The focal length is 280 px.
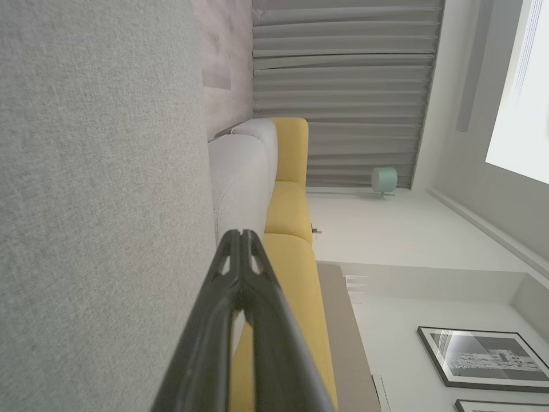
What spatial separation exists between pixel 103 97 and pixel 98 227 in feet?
0.251

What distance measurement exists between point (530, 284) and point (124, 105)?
8.541 ft

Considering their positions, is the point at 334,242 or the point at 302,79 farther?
the point at 302,79

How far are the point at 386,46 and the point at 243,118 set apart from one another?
1814 mm

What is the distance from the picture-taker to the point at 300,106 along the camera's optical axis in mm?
3488

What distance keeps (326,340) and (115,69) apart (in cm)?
111.4

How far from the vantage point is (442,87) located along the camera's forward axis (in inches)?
129.25

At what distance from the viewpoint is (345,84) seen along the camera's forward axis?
338.1 cm

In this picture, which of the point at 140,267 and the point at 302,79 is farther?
the point at 302,79

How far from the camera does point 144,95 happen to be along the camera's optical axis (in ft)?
0.655

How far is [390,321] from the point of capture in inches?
74.26

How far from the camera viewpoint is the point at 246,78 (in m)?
2.906

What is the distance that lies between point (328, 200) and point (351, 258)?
126.5 centimetres

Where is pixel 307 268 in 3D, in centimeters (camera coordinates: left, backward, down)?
(-16.9, -146.0, 32.4)

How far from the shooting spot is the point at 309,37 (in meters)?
3.226

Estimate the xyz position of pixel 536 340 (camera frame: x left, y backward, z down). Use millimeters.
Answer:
(-1588, -1761, 817)

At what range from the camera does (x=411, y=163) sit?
3.686 m

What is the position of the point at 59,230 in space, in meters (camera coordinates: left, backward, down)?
(0.104, -0.122, 0.012)

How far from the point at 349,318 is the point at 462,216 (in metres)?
2.065

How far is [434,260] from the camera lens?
2.127 m

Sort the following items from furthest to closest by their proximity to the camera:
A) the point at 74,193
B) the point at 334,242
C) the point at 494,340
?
the point at 334,242
the point at 494,340
the point at 74,193

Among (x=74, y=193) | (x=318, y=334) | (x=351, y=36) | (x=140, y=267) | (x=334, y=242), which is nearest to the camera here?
(x=74, y=193)

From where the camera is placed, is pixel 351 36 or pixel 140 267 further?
pixel 351 36
